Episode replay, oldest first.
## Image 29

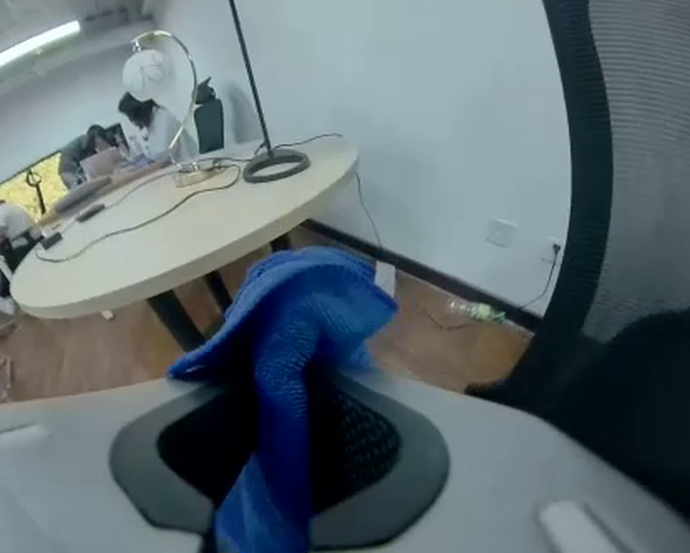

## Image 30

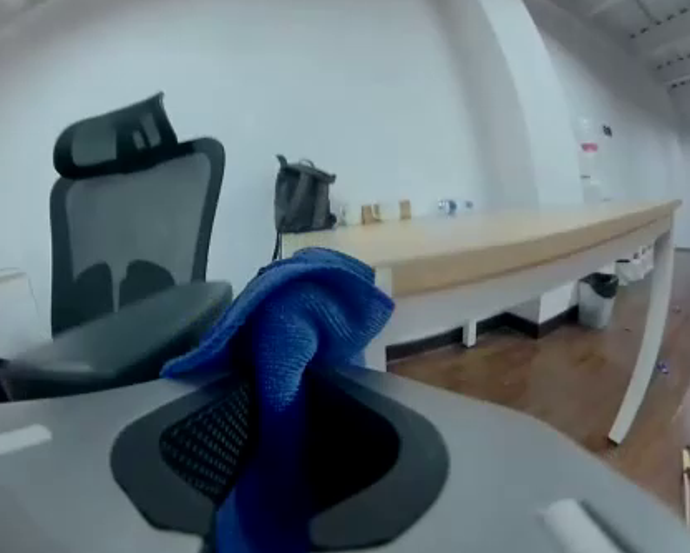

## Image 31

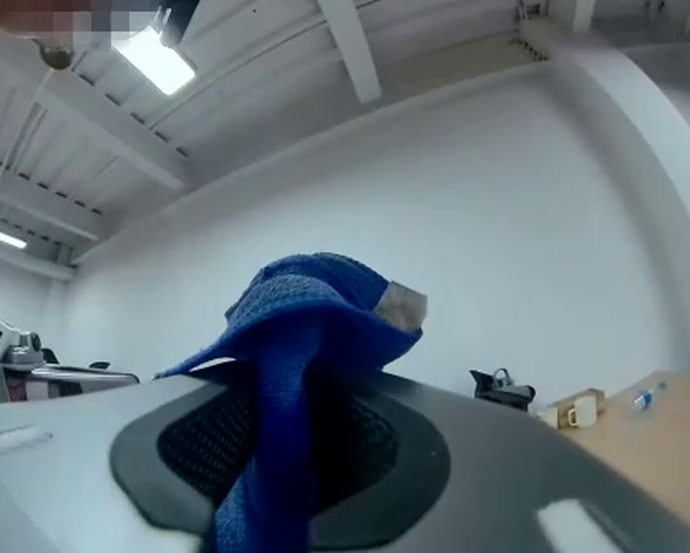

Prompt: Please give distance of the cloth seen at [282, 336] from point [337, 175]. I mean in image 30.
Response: 98.4 centimeters

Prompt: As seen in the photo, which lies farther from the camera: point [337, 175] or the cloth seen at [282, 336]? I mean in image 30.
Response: point [337, 175]

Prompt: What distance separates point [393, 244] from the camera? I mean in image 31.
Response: 115.8 centimeters

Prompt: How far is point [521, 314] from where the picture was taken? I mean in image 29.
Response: 76.8 centimeters

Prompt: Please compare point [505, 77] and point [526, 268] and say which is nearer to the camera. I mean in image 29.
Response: point [505, 77]

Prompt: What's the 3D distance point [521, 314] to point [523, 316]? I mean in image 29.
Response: 0.8 centimeters

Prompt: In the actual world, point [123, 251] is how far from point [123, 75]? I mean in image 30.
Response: 111.0 centimeters

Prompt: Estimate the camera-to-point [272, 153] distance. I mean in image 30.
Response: 90.7 centimeters

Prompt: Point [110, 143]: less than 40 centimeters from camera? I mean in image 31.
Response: nope

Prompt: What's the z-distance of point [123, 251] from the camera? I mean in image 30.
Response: 36.2 centimeters

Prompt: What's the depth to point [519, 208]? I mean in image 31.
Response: 100.8 centimeters

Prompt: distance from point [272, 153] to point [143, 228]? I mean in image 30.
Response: 68.8 centimeters

